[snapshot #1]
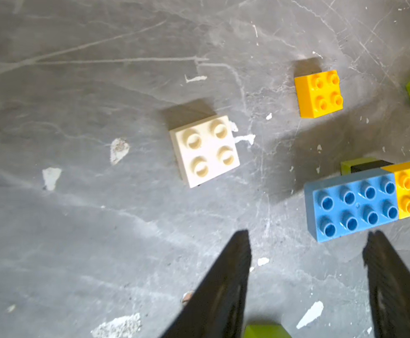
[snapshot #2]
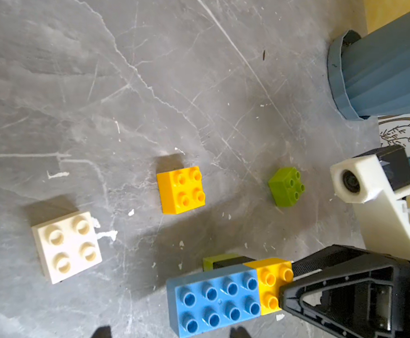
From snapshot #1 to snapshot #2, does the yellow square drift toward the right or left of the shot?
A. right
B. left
B
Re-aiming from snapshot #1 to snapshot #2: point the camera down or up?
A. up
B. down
A
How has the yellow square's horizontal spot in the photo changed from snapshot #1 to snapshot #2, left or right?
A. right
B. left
B
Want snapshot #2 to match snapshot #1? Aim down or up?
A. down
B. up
A
